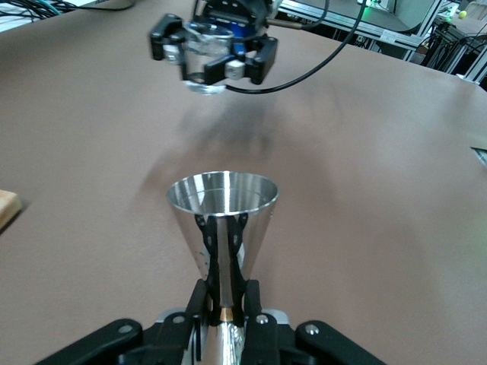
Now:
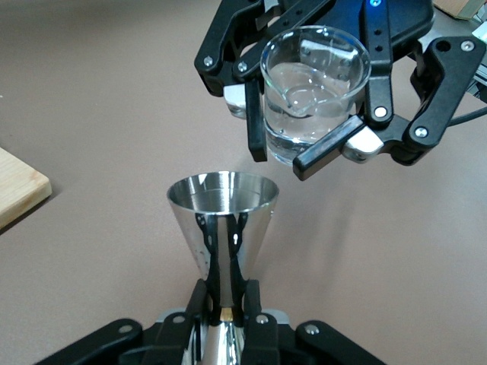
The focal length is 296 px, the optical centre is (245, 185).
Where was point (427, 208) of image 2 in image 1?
[348, 143]
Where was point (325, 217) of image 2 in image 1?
[264, 169]
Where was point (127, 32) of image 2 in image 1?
[44, 67]
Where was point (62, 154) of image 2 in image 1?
[20, 176]
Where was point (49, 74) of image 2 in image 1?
out of view
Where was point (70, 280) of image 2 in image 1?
[62, 264]
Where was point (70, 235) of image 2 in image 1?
[50, 233]
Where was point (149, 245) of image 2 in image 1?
[121, 224]
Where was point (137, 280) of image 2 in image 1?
[120, 251]
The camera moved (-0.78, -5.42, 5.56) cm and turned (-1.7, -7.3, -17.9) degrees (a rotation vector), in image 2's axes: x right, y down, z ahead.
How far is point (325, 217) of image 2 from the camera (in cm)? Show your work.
Match in image 1: (264, 169)
Lens distortion: small
With the camera's turn undone = (264, 169) rotated by (1.7, 7.3, 17.9) degrees = (307, 173)
Disparity in y = 173 - 217 = -44 px
Pixels from centre = 173 - 185 = -12 px
Depth = (focal length * move down - pixels from centre * move ahead) / disparity = (296 * (-5.42) - (-12) * 5.56) / (-44) = (-1604.32 - (-66.72)) / (-44) = -1537.6 / (-44) = 34.9 cm
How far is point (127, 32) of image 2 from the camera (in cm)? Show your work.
Match in image 1: (44, 67)
Lens distortion: small
With the camera's turn undone = (44, 67) rotated by (1.7, 7.3, 17.9) degrees = (136, 17)
Disparity in y = 17 - 32 = -15 px
Pixels from centre = 17 - 185 = -168 px
Depth = (focal length * move down - pixels from centre * move ahead) / disparity = (296 * (-5.42) - (-168) * 5.56) / (-15) = (-1604.32 - (-934.08)) / (-15) = -670.24 / (-15) = 44.7 cm
